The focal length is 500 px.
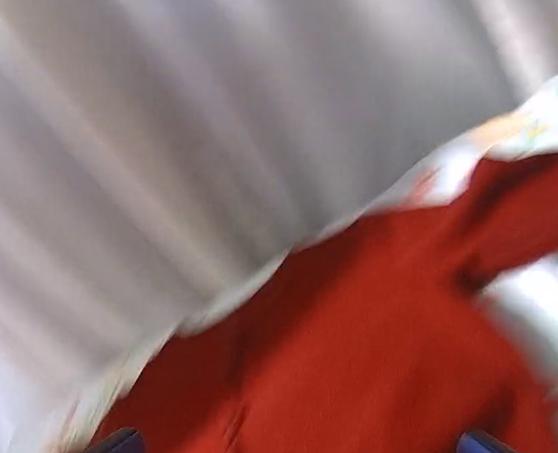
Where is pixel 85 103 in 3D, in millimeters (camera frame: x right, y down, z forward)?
(-245, -163, 602)

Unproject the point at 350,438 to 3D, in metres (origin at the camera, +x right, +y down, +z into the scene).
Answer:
(0.044, 0.131, 0.294)

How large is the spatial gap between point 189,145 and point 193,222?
104 mm

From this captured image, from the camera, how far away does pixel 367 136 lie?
0.636 metres

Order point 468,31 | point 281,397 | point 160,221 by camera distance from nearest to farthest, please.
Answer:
point 281,397 < point 468,31 < point 160,221

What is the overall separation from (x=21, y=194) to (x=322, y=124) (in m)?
0.422

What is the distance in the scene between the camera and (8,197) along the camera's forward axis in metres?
0.654

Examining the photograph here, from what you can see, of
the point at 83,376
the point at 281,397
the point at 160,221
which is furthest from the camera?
the point at 83,376

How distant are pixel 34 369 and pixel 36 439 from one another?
5.68 inches

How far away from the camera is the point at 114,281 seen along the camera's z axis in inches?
28.48

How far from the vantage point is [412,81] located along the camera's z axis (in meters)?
0.595

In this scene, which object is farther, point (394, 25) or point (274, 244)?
point (274, 244)

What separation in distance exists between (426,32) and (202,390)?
48.3cm

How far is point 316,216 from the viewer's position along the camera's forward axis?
27.31 inches

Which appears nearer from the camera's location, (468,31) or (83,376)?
(468,31)

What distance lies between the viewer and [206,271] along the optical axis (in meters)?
0.694

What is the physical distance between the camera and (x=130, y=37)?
581mm

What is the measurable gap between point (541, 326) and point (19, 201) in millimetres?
662

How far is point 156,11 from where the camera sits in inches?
22.26

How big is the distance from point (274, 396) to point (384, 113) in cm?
38.1

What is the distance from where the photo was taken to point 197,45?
586 millimetres

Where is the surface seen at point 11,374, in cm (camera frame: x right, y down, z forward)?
(-50.2, 25.4, 81.8)

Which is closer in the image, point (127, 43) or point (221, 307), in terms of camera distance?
point (127, 43)
